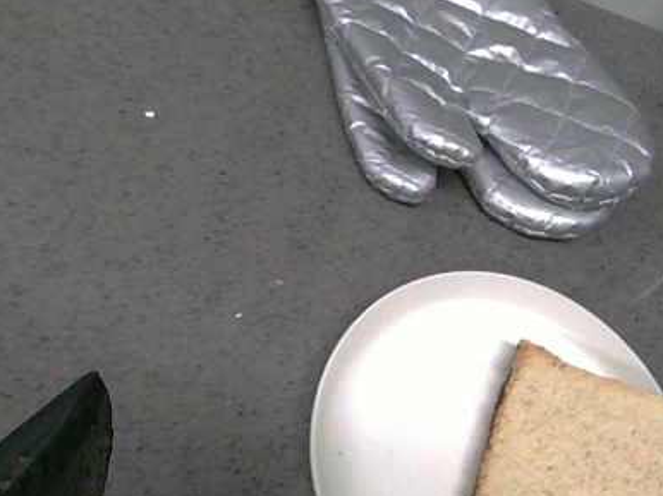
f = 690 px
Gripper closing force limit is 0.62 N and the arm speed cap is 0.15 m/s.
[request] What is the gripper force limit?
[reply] The gripper closing force limit is 0.62 N.
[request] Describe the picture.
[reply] A slice of bread sits on a white plate on a speckled grey surface, with shiny silver quilted oven mitts behind it and a dark gripper tip at the lower left.
[request] How far is the plate at (394, 414) from the end of the gripper fingers in inches? Number only.
[reply] 9.1
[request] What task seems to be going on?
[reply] Handling bread on a plate
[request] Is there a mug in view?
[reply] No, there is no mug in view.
